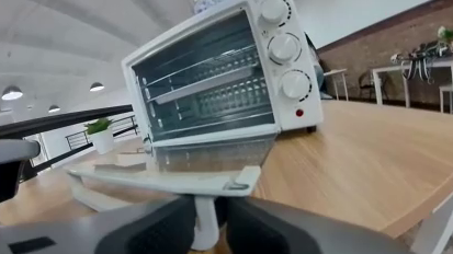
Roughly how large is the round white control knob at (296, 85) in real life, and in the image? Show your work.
Real size ≈ 4.4 cm
Opposite edges: (296, 70), (296, 99)
Size in the image = 99 - 70 = 29 px
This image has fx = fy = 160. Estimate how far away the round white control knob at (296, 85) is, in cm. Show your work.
Distance from the camera = focal length · real size / size in the image = 160 · 4.4 / 29 = 24.3 cm
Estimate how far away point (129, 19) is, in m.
4.141
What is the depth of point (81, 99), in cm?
601.7
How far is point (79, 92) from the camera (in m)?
5.994
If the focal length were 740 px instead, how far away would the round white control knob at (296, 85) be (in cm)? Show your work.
Distance from the camera = focal length · real size / size in the image = 740 · 4.4 / 29 = 112.3 cm
